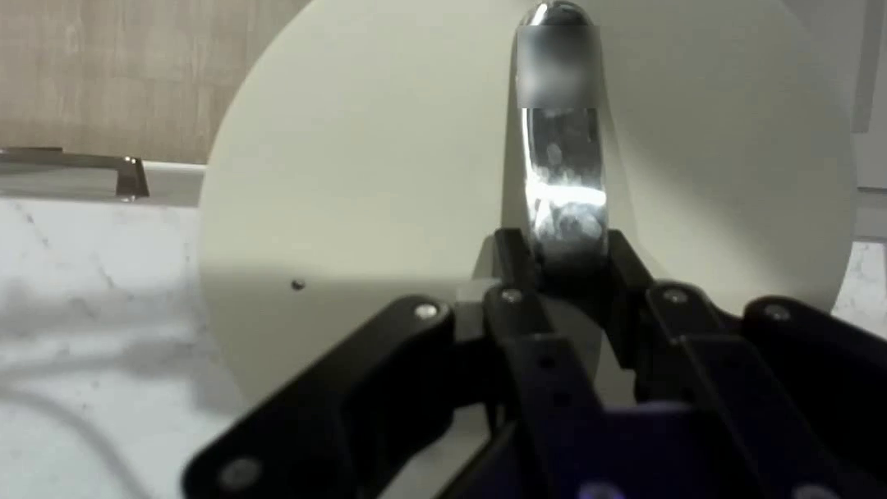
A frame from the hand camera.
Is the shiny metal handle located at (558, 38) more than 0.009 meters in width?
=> yes
